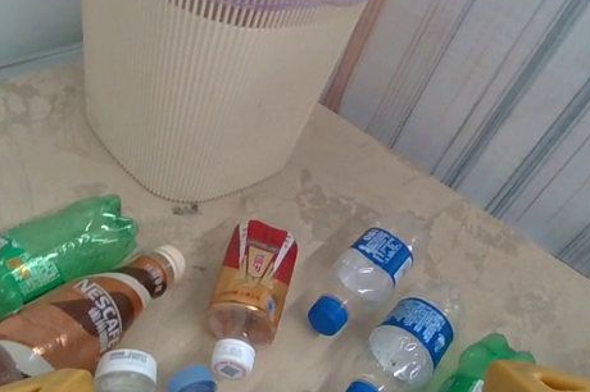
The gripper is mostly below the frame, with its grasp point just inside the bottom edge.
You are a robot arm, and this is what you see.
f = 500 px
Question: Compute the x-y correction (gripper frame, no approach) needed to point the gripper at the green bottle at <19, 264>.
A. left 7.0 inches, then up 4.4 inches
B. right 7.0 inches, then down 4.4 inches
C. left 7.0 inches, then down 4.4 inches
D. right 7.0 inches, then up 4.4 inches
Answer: C

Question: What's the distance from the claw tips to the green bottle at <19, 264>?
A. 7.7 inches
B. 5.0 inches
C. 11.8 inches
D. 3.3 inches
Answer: C

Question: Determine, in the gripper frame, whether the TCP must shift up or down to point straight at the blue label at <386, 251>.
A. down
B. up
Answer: A

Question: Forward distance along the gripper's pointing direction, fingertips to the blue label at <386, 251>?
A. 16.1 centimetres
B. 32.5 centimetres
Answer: B

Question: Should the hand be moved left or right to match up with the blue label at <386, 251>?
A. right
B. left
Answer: A

